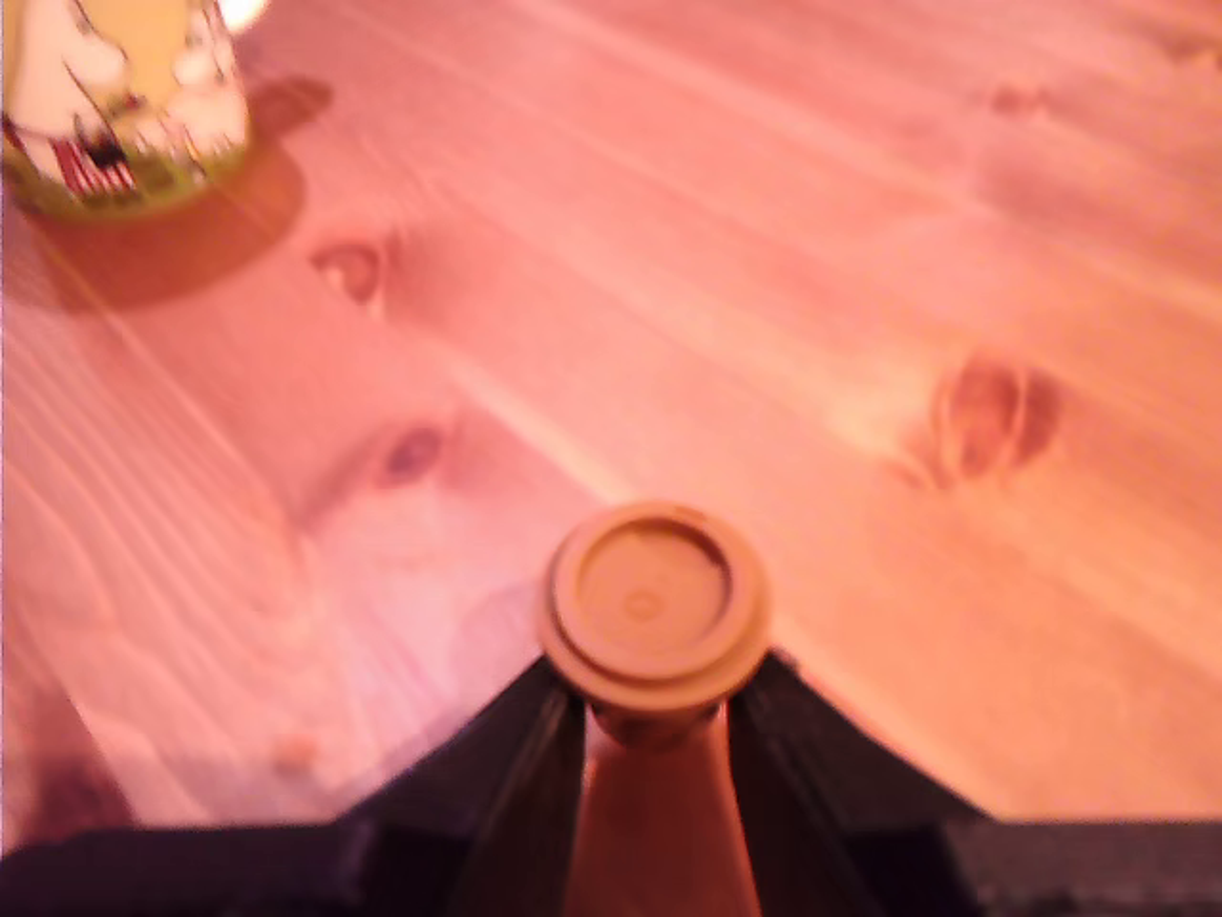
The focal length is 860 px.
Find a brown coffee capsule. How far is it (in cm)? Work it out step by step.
Location: (655, 610)
Edges: (570, 682), (744, 542)
Apparent size = sqrt((744 - 570)**2 + (682 - 542)**2) = 223 px
True size ~ 2.7 cm
Distance from the camera = focal length * true size / apparent size = 860 * 2.7 / 223 = 10.4 cm
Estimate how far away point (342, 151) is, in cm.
25.6
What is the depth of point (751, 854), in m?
0.107
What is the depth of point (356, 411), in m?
0.187
